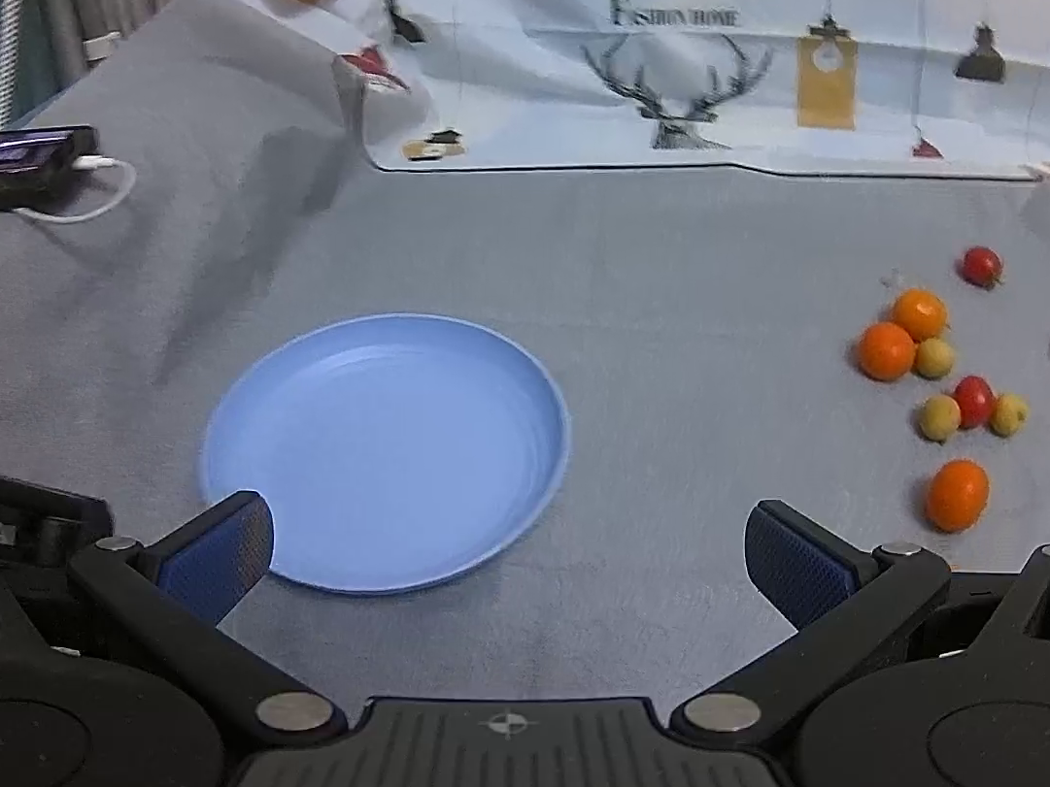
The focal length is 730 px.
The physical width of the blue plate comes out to 0.199 m.
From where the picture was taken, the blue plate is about 0.396 m away.
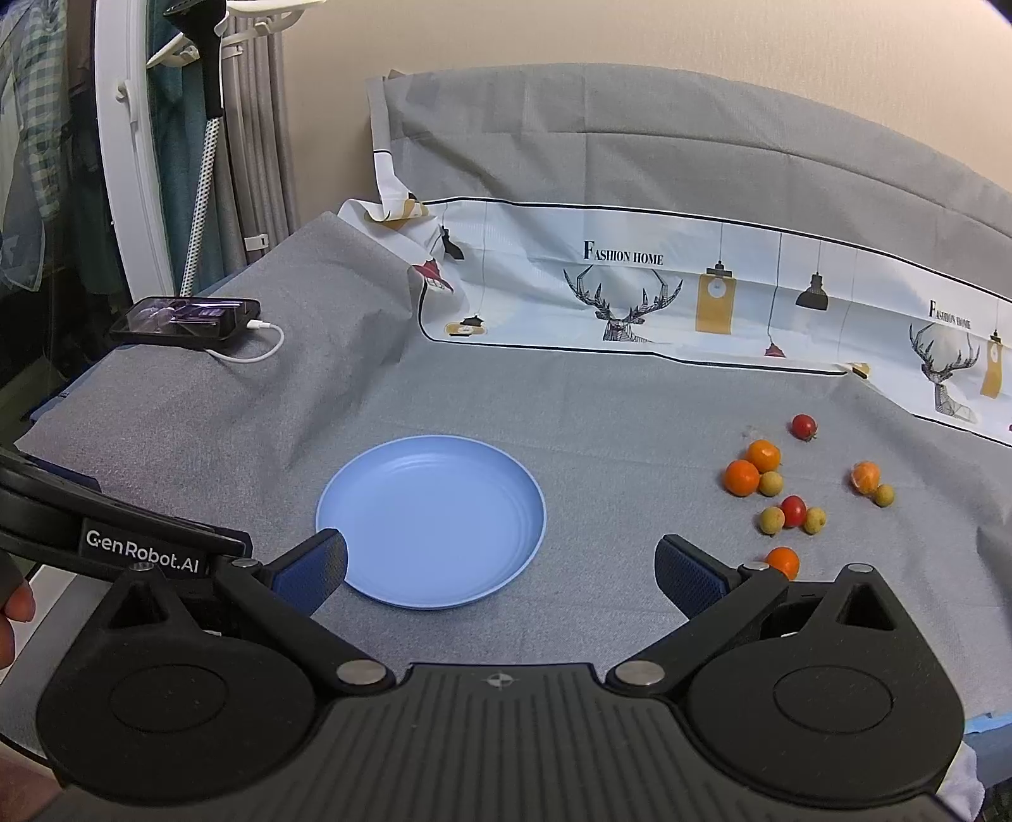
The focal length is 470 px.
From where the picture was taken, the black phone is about 0.365 m away.
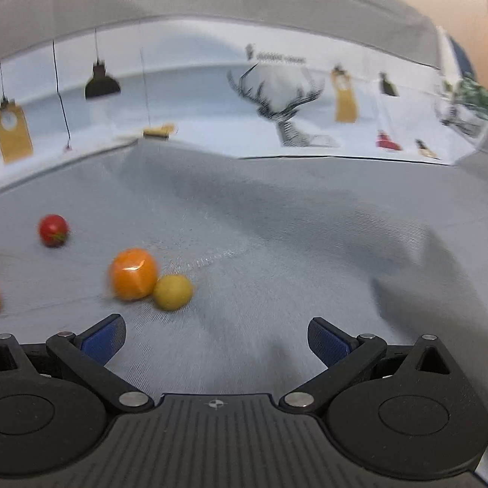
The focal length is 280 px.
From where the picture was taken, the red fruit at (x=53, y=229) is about 0.226 m away.
